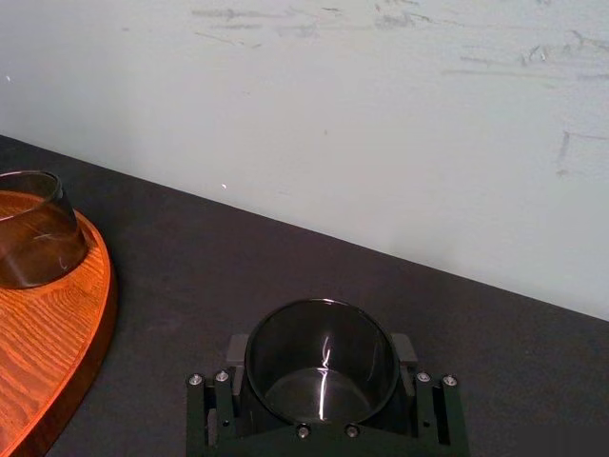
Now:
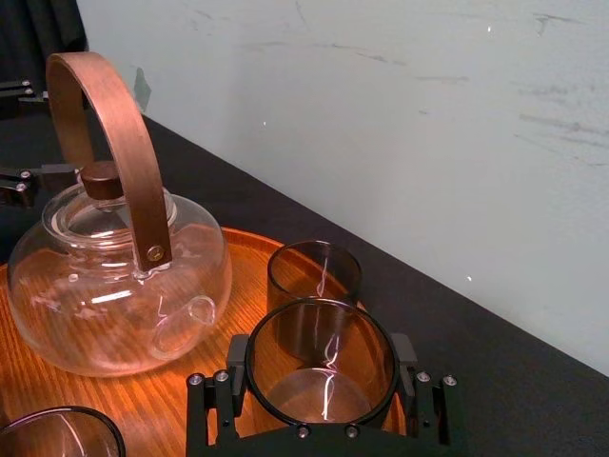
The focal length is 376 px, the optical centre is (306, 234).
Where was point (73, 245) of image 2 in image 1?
out of view
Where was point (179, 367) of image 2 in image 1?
out of view
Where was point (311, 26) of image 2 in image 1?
out of view
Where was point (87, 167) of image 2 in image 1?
out of view
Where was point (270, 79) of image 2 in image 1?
out of view
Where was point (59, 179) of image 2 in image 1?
out of view
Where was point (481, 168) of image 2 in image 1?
[185, 78]
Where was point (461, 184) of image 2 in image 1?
[177, 99]
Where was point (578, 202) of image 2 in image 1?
[257, 91]
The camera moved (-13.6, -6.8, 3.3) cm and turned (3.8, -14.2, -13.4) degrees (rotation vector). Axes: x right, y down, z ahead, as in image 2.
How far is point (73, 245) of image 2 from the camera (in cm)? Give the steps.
Match in image 1: out of view, so can't triangulate
Depth ≈ 21.6 cm
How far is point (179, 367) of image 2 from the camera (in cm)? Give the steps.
Match in image 1: out of view, so can't triangulate
Depth ≈ 25.6 cm
